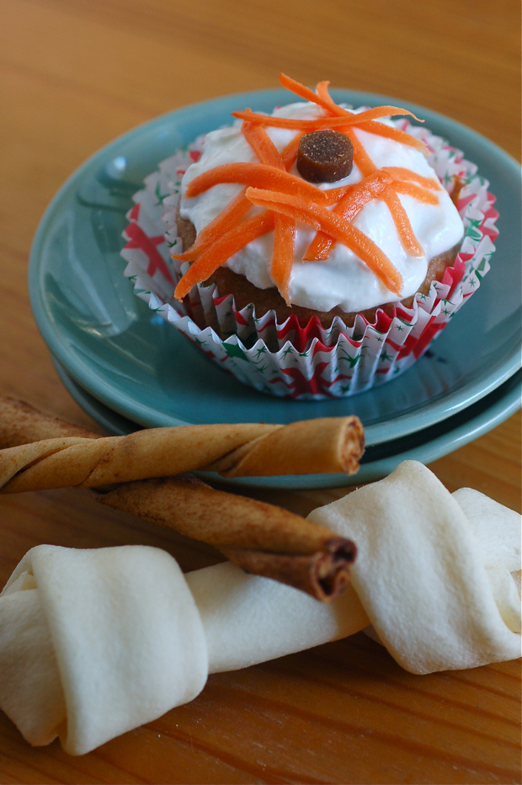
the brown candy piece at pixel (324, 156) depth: 19.2 cm.
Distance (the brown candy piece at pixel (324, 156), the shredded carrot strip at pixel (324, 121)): 1.6 cm.
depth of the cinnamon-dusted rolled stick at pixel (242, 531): 16.3 cm.
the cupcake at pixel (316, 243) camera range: 19.1 cm.
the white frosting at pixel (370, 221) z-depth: 19.3 cm.
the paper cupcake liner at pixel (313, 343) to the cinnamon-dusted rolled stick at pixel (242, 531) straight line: 5.1 cm.
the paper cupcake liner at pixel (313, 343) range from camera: 19.9 cm.
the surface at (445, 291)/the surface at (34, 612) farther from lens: The surface at (445, 291).
